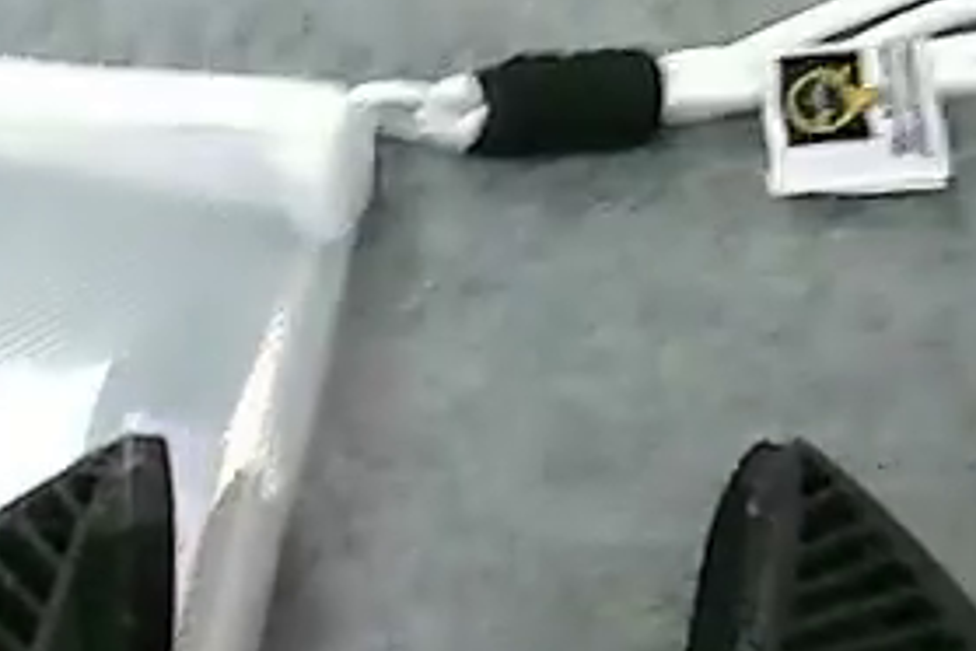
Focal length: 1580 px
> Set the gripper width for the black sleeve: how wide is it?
17 millimetres.
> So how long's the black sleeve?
28 millimetres.
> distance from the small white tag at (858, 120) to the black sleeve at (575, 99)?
46 millimetres.
